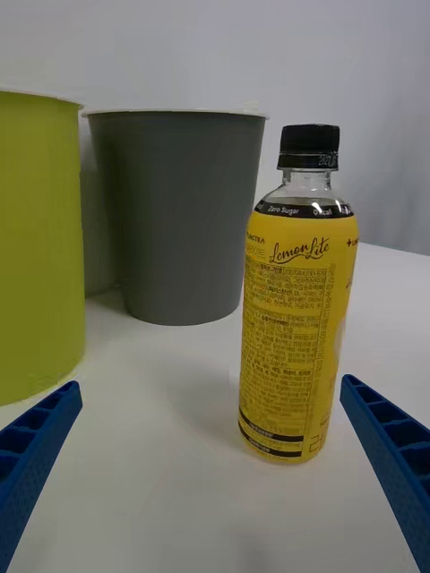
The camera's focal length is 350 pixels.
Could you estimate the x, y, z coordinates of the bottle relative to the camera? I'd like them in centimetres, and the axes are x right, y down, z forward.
4.4, -1.8, 17.8
